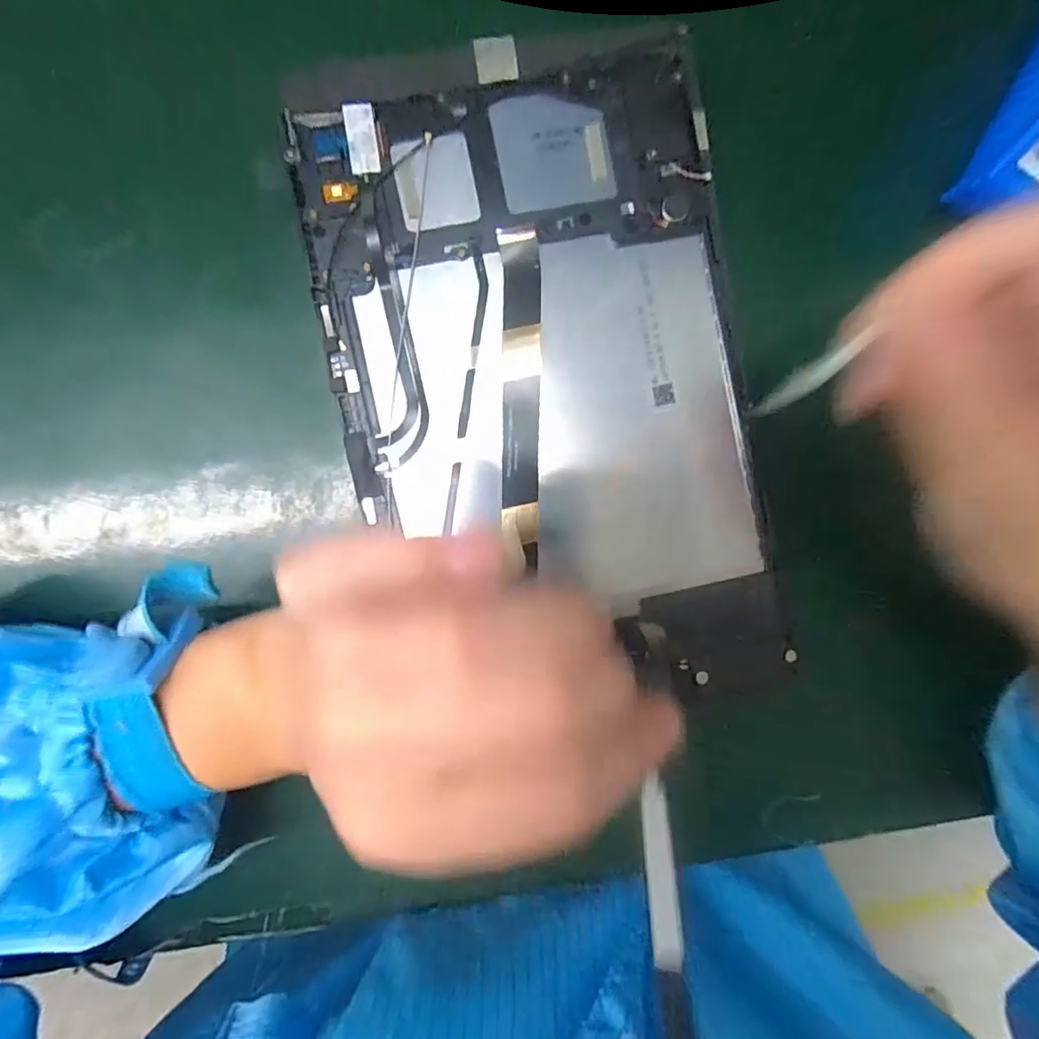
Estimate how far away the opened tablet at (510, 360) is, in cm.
20.9
